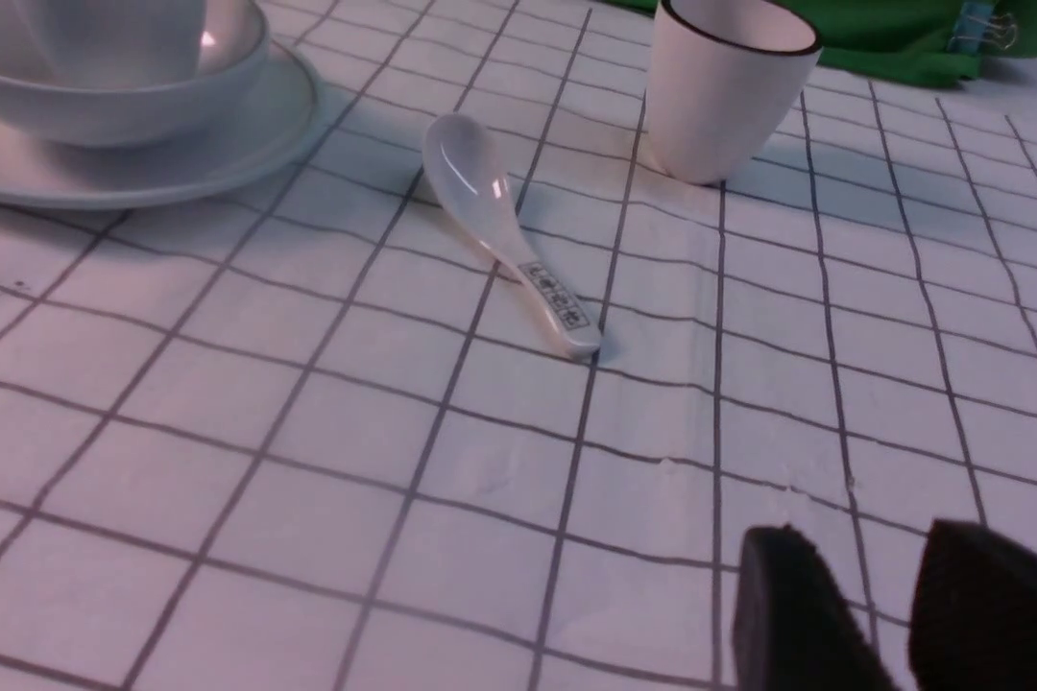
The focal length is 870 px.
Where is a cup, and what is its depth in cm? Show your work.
Position in the image: (736, 46)
Edge pixels: (647, 92), (799, 92)
Size in pixels = 799 − 647 = 152 px
Actual size ≈ 7.2 cm
Distance from the camera = focal length × actual size ÷ size in pixels = 870 × 7.2 ÷ 152 = 41.2 cm
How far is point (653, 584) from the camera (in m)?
0.266
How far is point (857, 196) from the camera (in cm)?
47.7
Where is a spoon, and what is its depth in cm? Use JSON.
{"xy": [464, 169], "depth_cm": 38.3}
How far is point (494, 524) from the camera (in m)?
0.271
